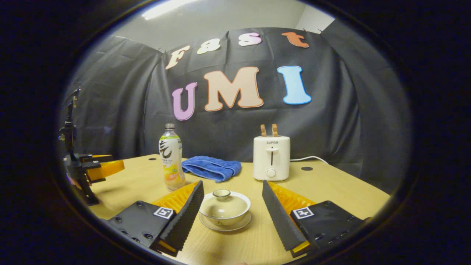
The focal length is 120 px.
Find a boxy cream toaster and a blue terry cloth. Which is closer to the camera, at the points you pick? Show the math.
Boxy cream toaster: pixel (272, 146), depth ≈ 35.8 cm
Blue terry cloth: pixel (210, 168), depth ≈ 42.6 cm
Depths: 35.8 < 42.6
Closer: boxy cream toaster
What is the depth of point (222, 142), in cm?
71.6
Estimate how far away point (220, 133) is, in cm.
71.6
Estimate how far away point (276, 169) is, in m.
0.35
